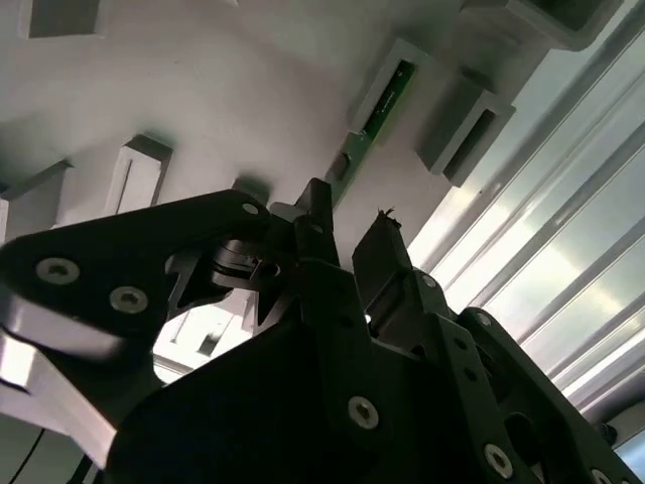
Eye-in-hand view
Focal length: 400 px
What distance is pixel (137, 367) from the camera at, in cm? It's 6.7 cm away.
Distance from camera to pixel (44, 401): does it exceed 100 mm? no
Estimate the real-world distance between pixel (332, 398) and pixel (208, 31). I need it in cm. About 14.5 cm apart.
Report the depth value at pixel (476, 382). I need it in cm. About 8.1 cm from the camera.
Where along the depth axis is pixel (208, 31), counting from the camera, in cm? Maybe 15.2 cm.
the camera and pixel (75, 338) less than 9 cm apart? yes
